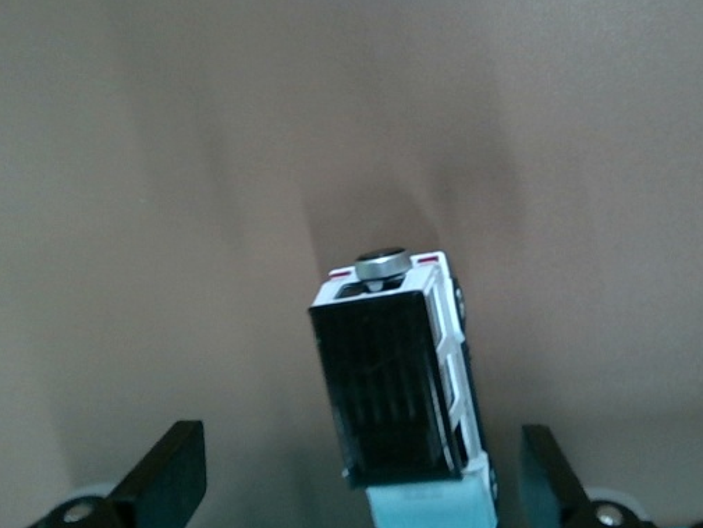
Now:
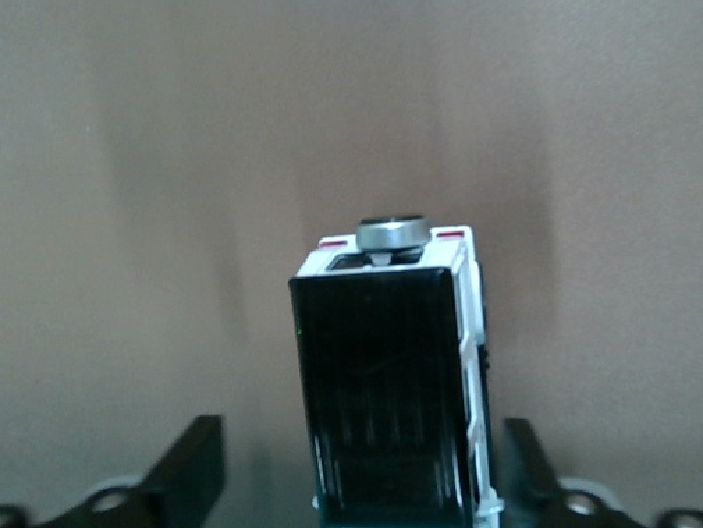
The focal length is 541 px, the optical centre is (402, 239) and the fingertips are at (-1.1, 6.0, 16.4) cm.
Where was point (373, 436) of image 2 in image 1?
[379, 416]
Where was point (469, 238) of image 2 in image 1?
[443, 260]
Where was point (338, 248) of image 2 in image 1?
[344, 278]
